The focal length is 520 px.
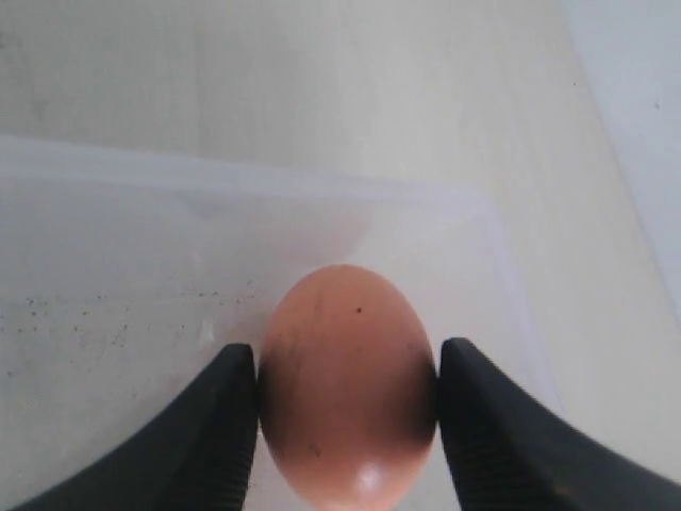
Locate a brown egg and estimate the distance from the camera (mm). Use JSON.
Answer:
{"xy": [349, 383], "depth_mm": 101}

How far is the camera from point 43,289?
0.393 feet

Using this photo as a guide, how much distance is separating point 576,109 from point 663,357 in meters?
0.158

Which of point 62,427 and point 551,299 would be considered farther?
point 551,299

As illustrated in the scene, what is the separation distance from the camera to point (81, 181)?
0.438 feet

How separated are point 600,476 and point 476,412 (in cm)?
2.7

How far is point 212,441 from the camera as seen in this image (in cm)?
8.6

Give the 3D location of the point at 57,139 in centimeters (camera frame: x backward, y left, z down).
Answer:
(-13.5, 7.1, -2.4)

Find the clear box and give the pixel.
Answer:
(319,192)

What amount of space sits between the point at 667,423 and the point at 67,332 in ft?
0.905

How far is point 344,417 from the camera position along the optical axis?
0.099 m

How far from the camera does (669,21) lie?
1.009 ft

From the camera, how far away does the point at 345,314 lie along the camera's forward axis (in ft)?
0.354

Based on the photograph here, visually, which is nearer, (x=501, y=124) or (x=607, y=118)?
(x=501, y=124)

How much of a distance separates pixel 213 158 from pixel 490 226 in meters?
0.131

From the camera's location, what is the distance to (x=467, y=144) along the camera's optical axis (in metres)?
0.249

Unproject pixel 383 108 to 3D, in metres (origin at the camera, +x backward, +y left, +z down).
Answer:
(-0.221, -0.019, -0.053)

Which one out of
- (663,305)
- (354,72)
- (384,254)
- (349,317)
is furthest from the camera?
(663,305)

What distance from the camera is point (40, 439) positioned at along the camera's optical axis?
0.358ft
